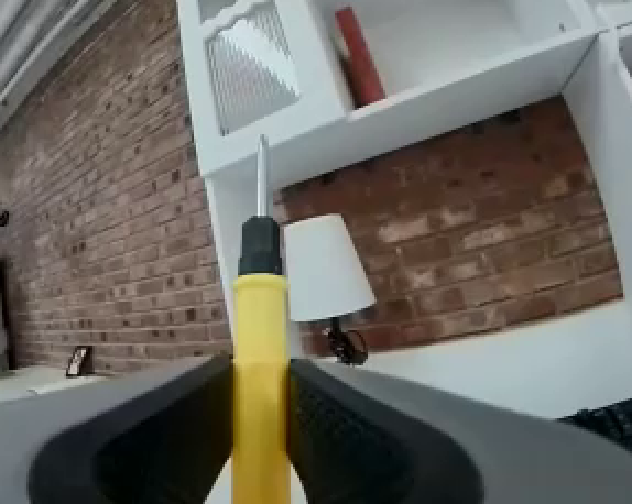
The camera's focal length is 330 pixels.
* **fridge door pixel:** Not in view
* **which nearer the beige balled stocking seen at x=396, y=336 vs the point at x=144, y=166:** Beige balled stocking not found
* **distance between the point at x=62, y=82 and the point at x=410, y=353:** 2096 millimetres
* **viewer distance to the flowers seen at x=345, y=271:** No flowers in this image
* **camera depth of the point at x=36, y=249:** 1489 millimetres
